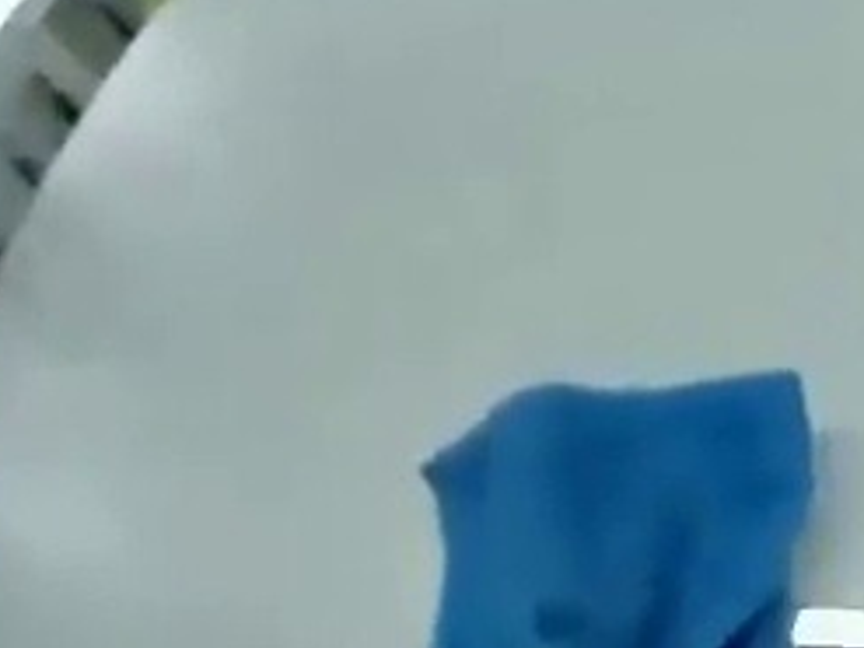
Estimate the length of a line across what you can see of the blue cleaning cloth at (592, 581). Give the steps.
Real size: about 5.6 cm
Edges: (445, 581), (785, 581)
Size in the image = 785 - 445 = 340 px
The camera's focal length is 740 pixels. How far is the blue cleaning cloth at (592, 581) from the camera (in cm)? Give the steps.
Distance = focal length * real size / size in the image = 740 * 5.6 / 340 = 12.2 cm
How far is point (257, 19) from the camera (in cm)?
46.0
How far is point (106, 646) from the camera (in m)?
0.227
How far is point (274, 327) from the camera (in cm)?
25.6
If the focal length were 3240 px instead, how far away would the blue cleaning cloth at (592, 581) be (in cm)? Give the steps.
Distance = focal length * real size / size in the image = 3240 * 5.6 / 340 = 53.4 cm
